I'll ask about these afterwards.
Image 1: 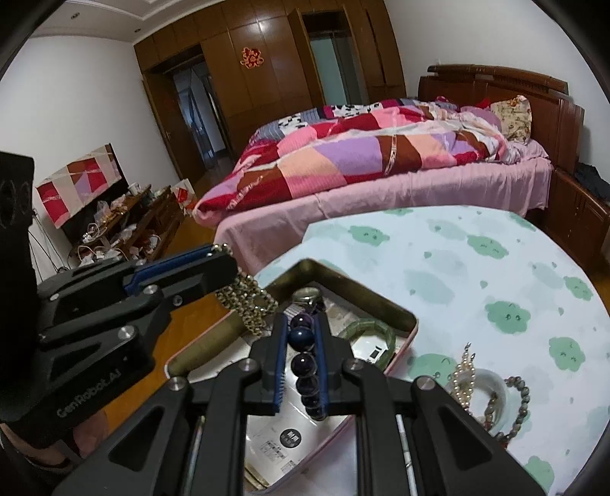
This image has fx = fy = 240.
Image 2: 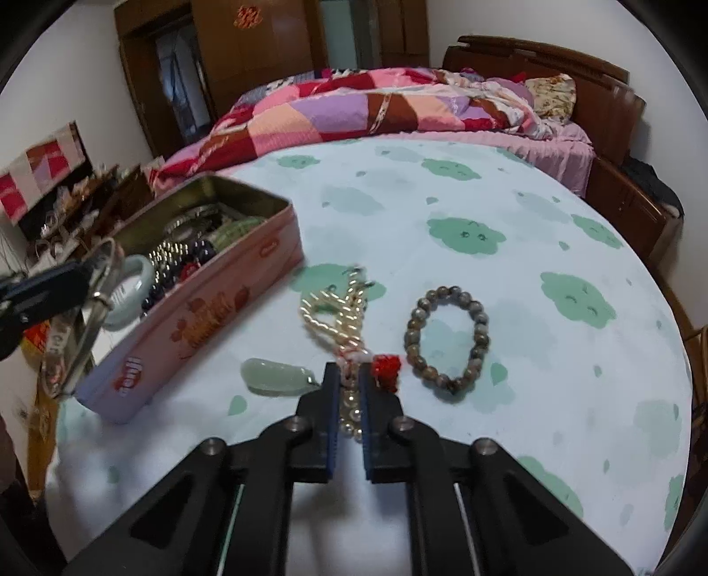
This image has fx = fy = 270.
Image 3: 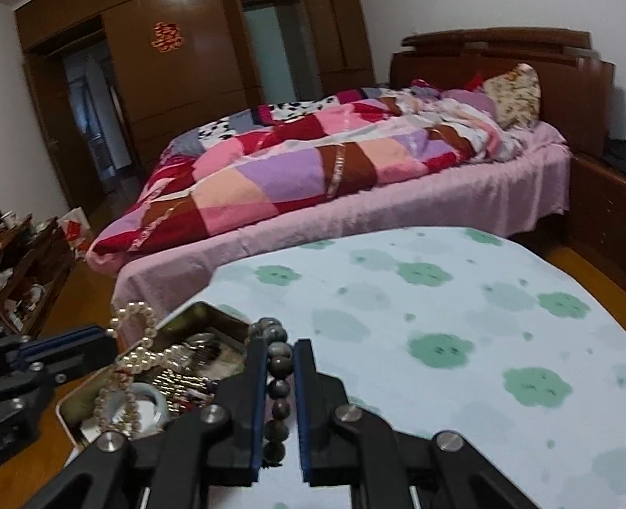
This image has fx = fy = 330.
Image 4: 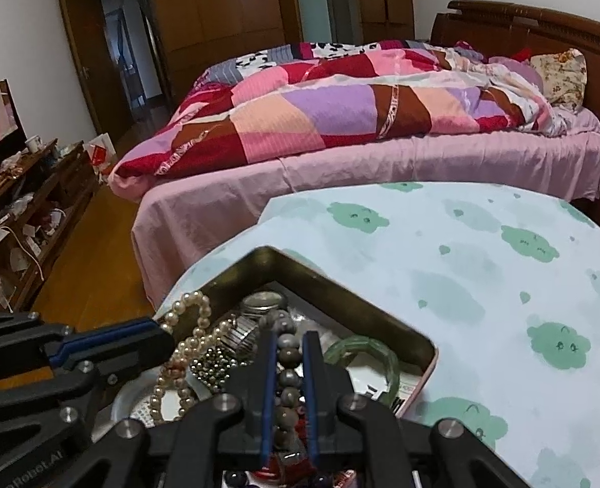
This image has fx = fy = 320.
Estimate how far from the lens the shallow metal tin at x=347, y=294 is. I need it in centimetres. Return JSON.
{"value_cm": 20.1}
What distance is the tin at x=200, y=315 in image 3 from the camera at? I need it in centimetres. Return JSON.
{"value_cm": 35.3}
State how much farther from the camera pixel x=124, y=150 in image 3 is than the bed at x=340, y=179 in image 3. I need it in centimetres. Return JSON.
{"value_cm": 315.0}
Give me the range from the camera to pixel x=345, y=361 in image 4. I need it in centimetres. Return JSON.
{"value_cm": 20.7}
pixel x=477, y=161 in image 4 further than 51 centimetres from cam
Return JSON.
{"value": true}
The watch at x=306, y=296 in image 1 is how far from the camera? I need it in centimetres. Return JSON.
{"value_cm": 25.5}
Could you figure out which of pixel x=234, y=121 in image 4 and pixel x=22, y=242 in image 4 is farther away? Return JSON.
{"value": "pixel x=22, y=242 in image 4"}
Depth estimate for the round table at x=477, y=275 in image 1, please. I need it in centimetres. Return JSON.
{"value_cm": 23.9}
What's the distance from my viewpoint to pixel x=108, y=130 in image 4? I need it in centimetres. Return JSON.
{"value_cm": 285.1}
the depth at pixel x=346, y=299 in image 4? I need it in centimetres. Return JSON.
{"value_cm": 20.5}
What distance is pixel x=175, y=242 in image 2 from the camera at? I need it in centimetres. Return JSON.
{"value_cm": 20.9}
